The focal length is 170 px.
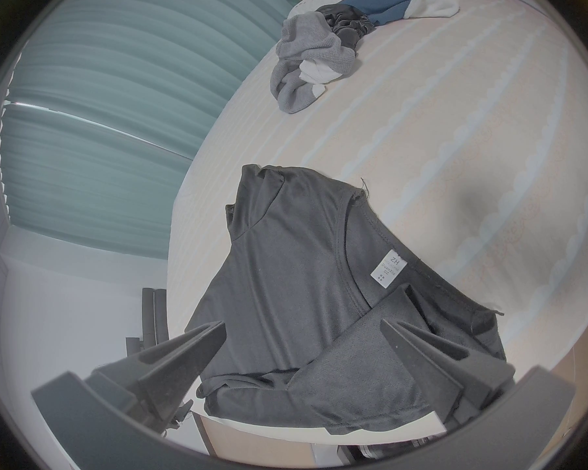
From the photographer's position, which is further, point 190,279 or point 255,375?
point 190,279

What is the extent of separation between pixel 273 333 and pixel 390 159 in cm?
26.7

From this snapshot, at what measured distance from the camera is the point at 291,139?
0.291m

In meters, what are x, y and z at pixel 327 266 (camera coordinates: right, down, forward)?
(0.038, 0.035, 0.185)

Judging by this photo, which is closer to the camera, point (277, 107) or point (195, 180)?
point (277, 107)

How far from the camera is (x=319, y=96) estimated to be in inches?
10.52

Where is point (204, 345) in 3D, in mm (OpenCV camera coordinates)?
(-44, 53, 68)

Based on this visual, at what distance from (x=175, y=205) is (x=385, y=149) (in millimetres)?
1529

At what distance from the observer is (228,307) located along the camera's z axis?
0.308 meters

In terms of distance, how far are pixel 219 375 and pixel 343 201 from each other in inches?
16.71

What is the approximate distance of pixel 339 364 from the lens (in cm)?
14.4

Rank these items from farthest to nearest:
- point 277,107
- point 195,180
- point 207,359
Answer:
point 195,180
point 277,107
point 207,359

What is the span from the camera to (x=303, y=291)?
0.200 m

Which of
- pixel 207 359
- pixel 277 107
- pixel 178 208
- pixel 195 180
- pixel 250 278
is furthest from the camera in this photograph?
pixel 178 208

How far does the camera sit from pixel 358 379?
12.3 centimetres

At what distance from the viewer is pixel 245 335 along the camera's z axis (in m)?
0.260

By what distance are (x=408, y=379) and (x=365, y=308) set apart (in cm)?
7.7

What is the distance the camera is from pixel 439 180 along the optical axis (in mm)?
125

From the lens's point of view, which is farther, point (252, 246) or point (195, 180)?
point (195, 180)

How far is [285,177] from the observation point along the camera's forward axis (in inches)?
9.97

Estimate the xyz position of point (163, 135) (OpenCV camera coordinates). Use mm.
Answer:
(-1078, -828, 1069)

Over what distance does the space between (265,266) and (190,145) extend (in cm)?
153.6

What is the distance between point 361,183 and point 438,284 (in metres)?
0.132
